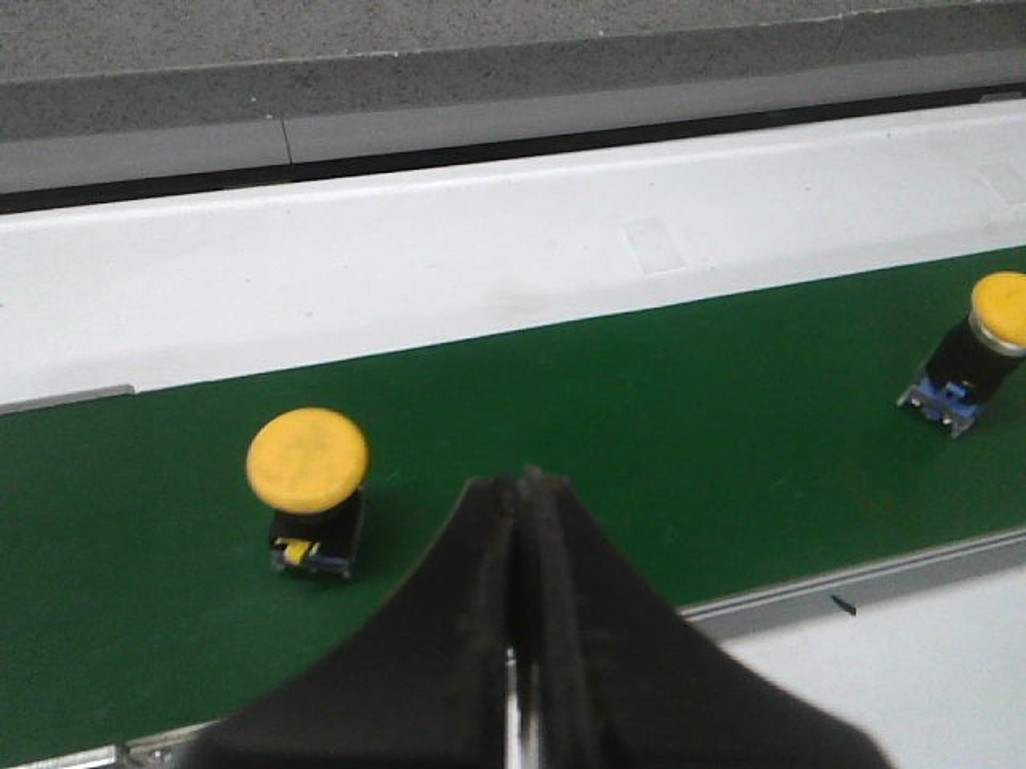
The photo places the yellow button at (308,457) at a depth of 26.4 centimetres.
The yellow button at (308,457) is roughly 4.0 centimetres across.
